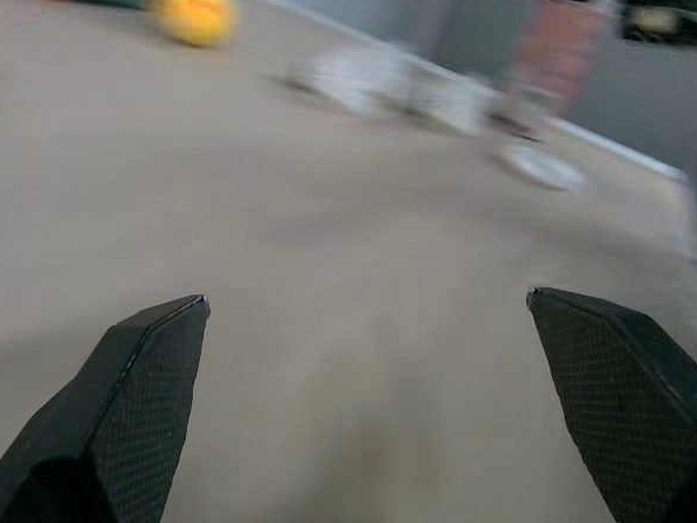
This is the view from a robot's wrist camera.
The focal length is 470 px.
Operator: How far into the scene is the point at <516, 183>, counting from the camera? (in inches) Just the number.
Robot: 17.1
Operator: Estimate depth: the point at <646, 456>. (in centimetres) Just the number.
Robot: 6.5
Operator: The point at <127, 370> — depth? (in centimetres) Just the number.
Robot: 6.5
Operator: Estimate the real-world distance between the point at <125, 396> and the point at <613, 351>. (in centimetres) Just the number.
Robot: 7.4
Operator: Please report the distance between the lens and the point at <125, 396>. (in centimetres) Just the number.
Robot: 6.3
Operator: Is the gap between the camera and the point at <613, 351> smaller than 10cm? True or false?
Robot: True
